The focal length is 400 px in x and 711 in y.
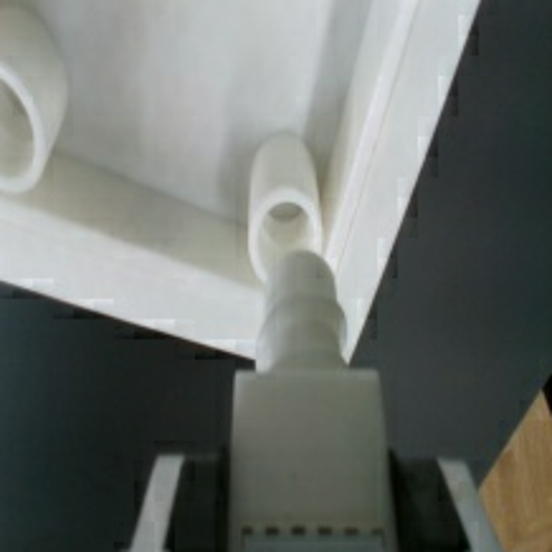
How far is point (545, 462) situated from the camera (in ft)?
5.676

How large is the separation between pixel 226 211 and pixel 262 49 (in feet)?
0.165

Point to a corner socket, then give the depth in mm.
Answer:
(287, 198), 167 mm

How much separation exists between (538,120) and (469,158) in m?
0.032

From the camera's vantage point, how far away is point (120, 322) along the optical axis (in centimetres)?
22.8

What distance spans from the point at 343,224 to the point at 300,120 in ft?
0.113

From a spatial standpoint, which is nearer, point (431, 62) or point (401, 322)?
point (431, 62)

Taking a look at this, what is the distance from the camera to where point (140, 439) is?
26.7cm

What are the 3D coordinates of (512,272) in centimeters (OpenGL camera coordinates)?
(13.4, 0.1, -22.6)

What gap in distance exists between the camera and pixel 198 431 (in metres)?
0.266

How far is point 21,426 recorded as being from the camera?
0.259m

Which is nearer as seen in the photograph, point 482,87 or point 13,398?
point 482,87

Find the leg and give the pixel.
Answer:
(307, 414)

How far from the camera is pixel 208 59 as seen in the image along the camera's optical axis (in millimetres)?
171

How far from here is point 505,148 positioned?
196 mm

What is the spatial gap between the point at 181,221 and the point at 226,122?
0.114ft

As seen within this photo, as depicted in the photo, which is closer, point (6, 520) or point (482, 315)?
point (482, 315)

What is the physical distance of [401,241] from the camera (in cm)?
21.4

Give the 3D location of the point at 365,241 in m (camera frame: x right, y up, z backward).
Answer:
(0.040, 0.009, -0.177)
